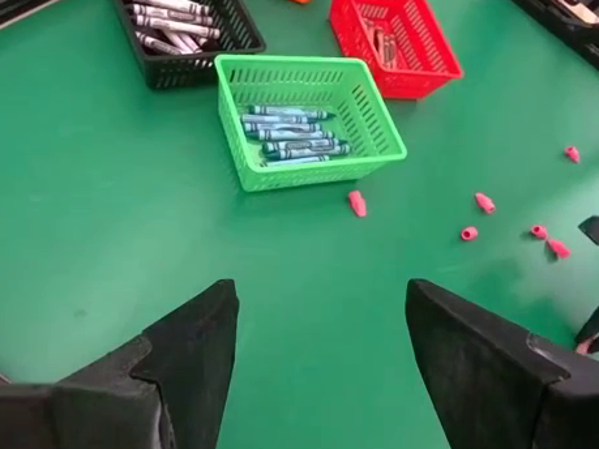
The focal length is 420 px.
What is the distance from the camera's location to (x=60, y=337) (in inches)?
10.77

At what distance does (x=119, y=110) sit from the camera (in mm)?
359

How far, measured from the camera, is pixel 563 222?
531mm

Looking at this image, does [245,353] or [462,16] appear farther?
[462,16]

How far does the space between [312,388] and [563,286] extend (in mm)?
331

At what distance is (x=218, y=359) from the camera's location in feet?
0.281

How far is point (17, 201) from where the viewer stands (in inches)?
11.69

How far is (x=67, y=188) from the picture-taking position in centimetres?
31.5

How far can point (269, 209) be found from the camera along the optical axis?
37.7cm

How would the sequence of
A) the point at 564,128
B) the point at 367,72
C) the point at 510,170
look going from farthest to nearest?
the point at 564,128, the point at 510,170, the point at 367,72

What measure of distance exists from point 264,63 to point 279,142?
7.2cm

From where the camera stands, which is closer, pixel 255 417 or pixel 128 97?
pixel 255 417

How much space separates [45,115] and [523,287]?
1.601 ft

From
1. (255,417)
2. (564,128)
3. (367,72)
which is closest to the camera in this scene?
(255,417)

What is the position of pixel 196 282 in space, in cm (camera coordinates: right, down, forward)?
(-8.0, 4.5, 32.4)

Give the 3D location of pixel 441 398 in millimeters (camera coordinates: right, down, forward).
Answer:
(29, 36, 88)

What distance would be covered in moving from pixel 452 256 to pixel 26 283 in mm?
376

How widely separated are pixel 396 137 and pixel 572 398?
0.354m

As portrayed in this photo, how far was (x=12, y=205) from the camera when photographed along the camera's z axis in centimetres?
29.4

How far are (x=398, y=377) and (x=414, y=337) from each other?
11.05 inches

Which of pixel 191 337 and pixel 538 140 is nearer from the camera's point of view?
pixel 191 337

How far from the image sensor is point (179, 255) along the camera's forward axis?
1.075ft

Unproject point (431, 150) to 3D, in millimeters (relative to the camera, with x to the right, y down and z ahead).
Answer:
(151, -85, 492)
